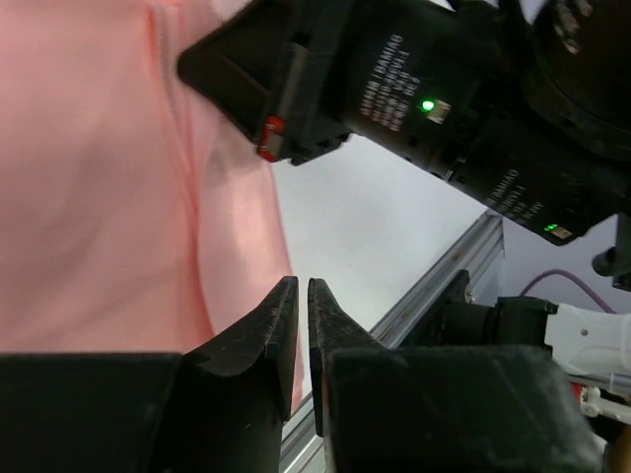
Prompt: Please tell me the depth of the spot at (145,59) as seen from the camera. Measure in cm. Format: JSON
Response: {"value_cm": 19.8}

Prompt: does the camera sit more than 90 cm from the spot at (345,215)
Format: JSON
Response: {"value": false}

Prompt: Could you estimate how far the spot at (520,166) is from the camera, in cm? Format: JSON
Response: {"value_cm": 13.1}

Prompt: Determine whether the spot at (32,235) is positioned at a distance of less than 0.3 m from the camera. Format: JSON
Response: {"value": true}

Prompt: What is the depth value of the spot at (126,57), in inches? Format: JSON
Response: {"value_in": 7.5}

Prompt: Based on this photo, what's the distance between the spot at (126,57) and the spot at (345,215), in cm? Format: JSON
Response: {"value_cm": 20.5}

